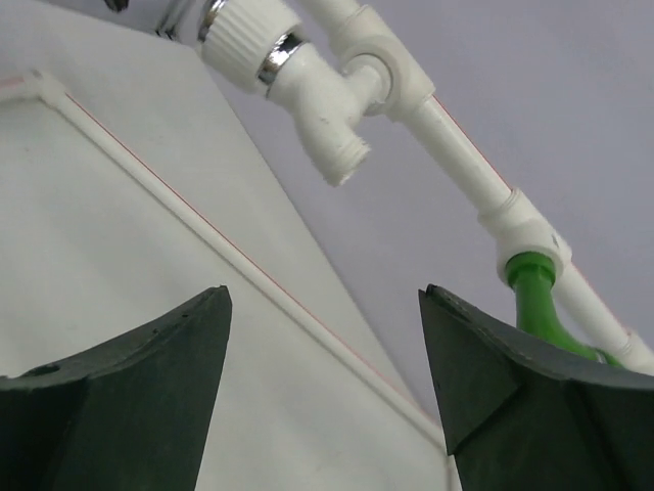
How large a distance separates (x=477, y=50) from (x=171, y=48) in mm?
592

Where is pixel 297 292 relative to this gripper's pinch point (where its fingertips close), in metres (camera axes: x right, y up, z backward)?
(-0.050, -0.052, -0.525)

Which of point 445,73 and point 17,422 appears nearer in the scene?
point 17,422

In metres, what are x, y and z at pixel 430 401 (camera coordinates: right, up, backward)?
(0.194, -0.285, -0.752)

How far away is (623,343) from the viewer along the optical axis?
288 millimetres

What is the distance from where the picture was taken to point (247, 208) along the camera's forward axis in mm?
700

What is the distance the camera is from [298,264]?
0.717 metres

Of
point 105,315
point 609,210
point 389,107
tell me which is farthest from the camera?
point 609,210

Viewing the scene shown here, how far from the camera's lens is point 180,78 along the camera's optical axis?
2.514ft

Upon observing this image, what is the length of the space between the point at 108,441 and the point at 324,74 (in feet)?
0.439

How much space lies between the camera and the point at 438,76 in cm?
63.0

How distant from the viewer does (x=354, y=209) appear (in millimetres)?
755

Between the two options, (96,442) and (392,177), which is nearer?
(96,442)

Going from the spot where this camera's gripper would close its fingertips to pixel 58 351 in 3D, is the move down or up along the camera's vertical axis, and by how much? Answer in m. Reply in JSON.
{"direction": "down", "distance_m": 0.079}

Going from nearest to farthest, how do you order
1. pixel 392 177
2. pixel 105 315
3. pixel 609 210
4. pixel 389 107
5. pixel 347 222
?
pixel 389 107 < pixel 105 315 < pixel 609 210 < pixel 392 177 < pixel 347 222

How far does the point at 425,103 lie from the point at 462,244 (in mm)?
471

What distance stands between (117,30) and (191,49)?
0.577ft

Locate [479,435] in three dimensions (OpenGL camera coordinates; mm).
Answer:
(36, -44, -95)

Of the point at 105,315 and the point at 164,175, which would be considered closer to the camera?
the point at 105,315

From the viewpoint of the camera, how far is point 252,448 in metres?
0.468

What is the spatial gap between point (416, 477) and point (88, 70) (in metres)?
0.820

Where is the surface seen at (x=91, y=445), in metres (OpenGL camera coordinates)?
(-0.038, -0.031, -0.064)

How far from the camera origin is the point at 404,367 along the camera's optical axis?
0.768 m

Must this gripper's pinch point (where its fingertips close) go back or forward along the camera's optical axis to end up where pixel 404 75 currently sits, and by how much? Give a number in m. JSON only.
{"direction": "forward", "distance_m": 0.067}

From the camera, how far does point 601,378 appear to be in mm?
67

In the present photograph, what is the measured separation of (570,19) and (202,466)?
715 millimetres

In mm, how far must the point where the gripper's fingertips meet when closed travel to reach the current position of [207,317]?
44
